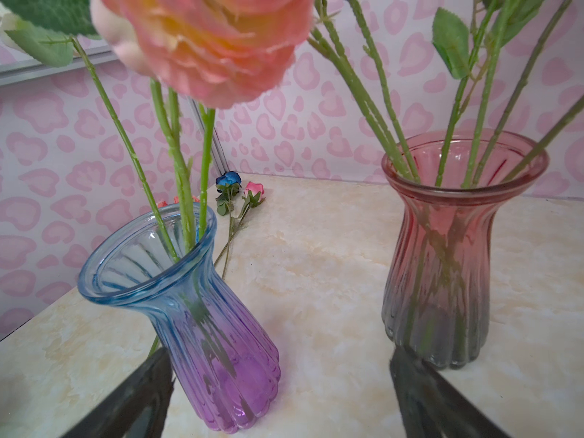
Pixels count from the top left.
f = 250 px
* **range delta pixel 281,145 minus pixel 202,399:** 50.3 cm
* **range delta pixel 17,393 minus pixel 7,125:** -12.1 cm
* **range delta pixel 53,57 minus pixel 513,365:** -6.0 cm
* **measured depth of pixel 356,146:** 61.2 cm
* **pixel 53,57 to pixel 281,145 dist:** 55.8 cm
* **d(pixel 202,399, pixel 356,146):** 55.9 cm
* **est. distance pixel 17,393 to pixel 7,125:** 47.5 cm
